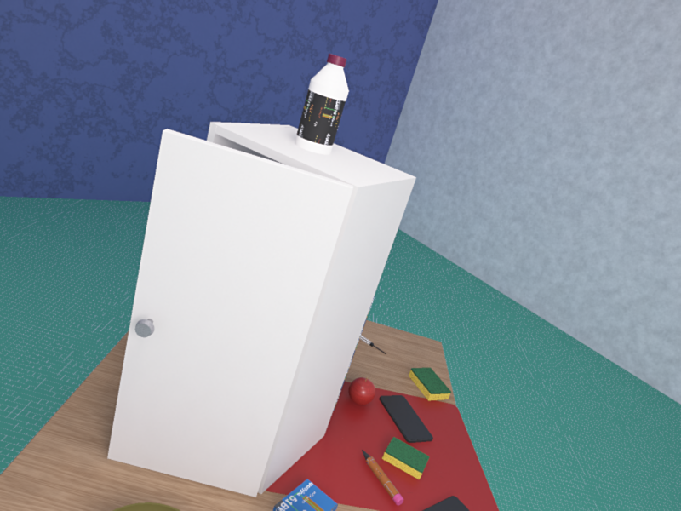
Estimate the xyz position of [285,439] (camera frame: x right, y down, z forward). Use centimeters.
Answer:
(-9.6, 32.2, 92.1)

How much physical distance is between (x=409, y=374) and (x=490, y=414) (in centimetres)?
141.3

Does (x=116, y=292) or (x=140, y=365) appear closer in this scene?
(x=140, y=365)

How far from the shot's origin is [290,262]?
0.759m

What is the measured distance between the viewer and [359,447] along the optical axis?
111.9 cm

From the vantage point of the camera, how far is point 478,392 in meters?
2.794

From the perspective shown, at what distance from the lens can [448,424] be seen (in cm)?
128.5

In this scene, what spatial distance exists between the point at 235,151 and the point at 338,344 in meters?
0.403

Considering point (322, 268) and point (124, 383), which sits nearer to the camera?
point (322, 268)

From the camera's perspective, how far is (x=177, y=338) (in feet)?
2.668

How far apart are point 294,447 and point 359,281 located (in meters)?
0.345

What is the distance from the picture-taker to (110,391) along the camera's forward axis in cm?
105.6

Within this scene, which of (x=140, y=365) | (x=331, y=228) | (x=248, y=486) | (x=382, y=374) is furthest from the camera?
(x=382, y=374)

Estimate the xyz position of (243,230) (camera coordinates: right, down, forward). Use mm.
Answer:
(-138, -35, 745)

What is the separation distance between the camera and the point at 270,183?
28.29 inches

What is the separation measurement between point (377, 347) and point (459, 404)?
1302mm

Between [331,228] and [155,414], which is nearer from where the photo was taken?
[331,228]

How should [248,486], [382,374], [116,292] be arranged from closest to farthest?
[248,486] → [382,374] → [116,292]

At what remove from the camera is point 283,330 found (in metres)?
0.800

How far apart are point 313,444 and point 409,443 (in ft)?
0.758

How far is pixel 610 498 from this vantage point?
2.308 metres

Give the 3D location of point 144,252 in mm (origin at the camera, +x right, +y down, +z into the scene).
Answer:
(-284, -4, 764)

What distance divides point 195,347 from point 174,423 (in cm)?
15.5
